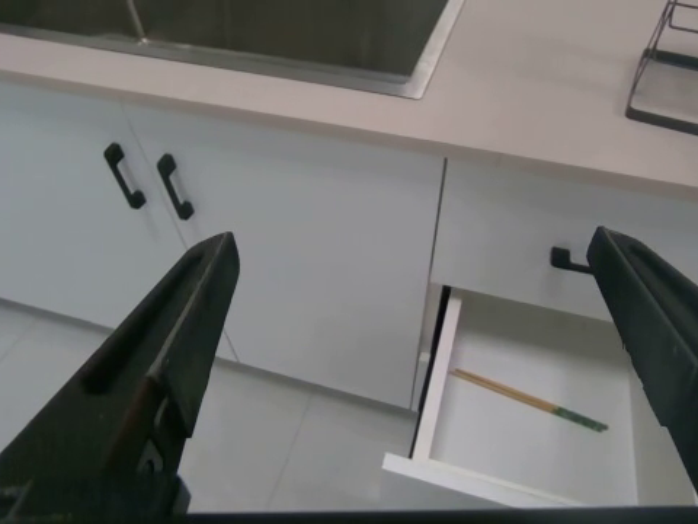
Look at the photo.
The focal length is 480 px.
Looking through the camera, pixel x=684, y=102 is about 0.451 m away.
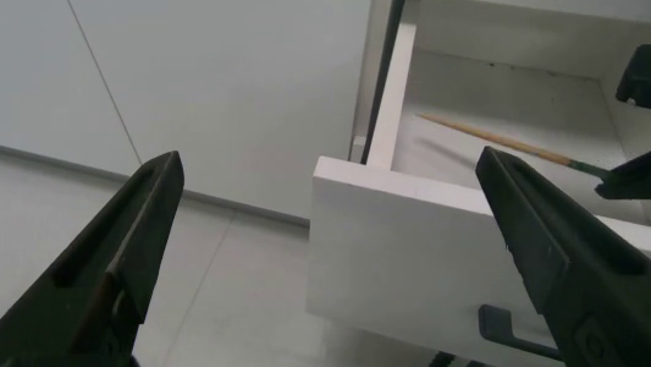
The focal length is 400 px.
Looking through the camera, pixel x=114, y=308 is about 0.076 m away.
